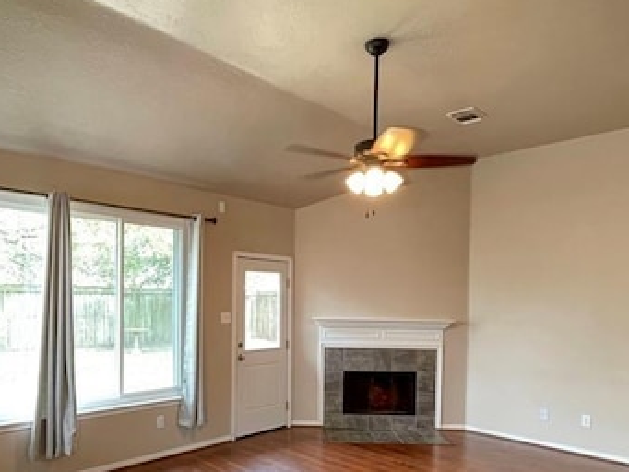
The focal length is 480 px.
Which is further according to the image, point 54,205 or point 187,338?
point 187,338

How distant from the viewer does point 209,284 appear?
5019 millimetres

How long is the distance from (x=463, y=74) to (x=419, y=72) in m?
0.34

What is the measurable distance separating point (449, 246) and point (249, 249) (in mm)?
2372

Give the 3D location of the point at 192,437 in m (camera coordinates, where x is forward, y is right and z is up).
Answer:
(4.65, -1.29, -2.14)

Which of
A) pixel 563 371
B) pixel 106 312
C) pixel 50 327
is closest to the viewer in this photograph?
pixel 50 327

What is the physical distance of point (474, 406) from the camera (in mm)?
5615

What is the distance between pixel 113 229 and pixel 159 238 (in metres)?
0.52

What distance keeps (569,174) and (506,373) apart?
222 cm

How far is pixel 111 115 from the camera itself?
3.59 m

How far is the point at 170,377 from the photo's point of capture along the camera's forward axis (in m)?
4.70

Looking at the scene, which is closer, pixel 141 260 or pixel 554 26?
pixel 554 26

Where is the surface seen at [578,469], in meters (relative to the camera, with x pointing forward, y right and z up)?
(4.38, 2.46, -2.21)

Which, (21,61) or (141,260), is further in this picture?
(141,260)

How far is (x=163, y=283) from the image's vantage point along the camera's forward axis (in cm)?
477

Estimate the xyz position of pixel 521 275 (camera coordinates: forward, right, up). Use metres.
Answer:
(5.49, 2.26, -0.49)

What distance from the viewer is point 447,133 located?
15.9 ft

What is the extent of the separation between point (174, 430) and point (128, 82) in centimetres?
323

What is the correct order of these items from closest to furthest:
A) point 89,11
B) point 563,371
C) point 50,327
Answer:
1. point 89,11
2. point 50,327
3. point 563,371

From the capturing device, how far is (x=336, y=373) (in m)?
5.72

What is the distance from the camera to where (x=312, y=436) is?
5.27m

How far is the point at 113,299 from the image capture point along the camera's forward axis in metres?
4.30

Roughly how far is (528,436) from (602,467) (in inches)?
31.7
